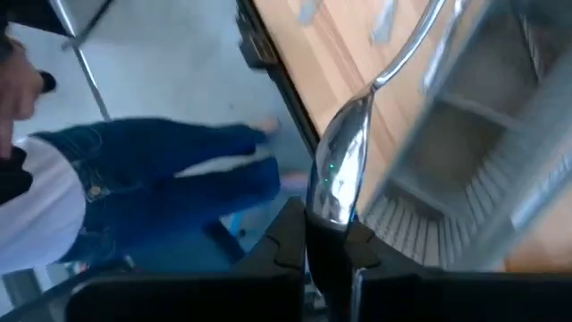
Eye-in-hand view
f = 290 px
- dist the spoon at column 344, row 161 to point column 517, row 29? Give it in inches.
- 14.3 in
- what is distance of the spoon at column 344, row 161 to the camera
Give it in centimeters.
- 7.7 cm
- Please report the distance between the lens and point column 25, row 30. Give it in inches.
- 91.4 in
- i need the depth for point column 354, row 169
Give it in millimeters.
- 77 mm
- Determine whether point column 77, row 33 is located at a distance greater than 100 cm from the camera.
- yep
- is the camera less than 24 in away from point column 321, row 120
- yep
